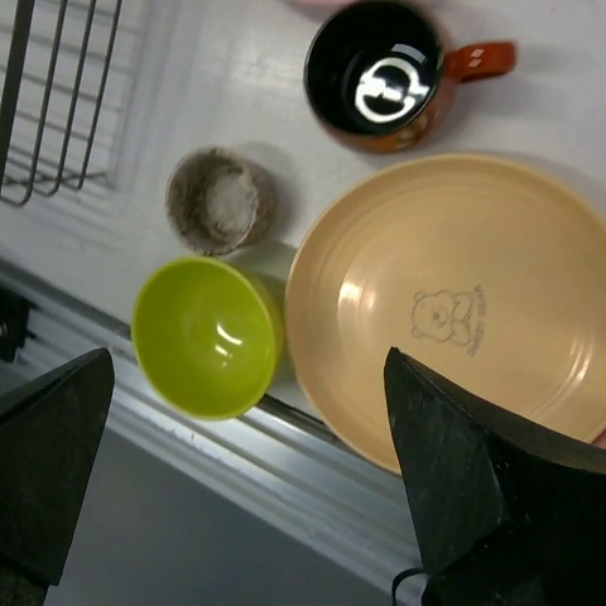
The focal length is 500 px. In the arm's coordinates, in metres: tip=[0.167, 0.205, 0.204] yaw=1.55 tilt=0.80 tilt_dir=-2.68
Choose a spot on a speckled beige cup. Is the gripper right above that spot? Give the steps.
Speckled beige cup: at (221, 201)
Where the gripper would land: (390, 278)
Offset right in the picture: about -0.125 m
Offset up in the picture: about 0.050 m
Picture right, in the arm's axes = (cos(yaw), sin(yaw)) = (cos(1.55), sin(1.55)) = (0.021, 1.000)
Picture up, in the arm's axes = (-sin(yaw), cos(yaw)) = (-1.000, 0.021)
Move = offset right * picture right + offset up * picture up = -0.125 * (0.021, 1.000) + 0.050 * (-1.000, 0.021) = (-0.053, -0.124) m
Target = tip + move = (0.167, 0.205) + (-0.053, -0.124) = (0.114, 0.081) m
Distance to move = sqrt((-0.053)^2 + (-0.124)^2) = 0.135 m
Lined up (within 0.02 m)? 0.135 >= 0.02, so no
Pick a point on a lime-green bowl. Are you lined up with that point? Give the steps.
Lime-green bowl: at (207, 333)
Where the gripper would land: (390, 278)
Offset right in the picture: about -0.132 m
Offset up in the picture: about -0.049 m
Picture right, in the arm's axes = (cos(yaw), sin(yaw)) = (cos(1.55), sin(1.55)) = (0.021, 1.000)
Picture up, in the arm's axes = (-sin(yaw), cos(yaw)) = (-1.000, 0.021)
Move = offset right * picture right + offset up * picture up = -0.132 * (0.021, 1.000) + (-0.049) * (-1.000, 0.021) = (0.046, -0.133) m
Target = tip + move = (0.167, 0.205) + (0.046, -0.133) = (0.213, 0.072) m
Distance to move = sqrt(0.046^2 + (-0.133)^2) = 0.141 m
Lined up (within 0.02 m)? 0.141 >= 0.02, so no
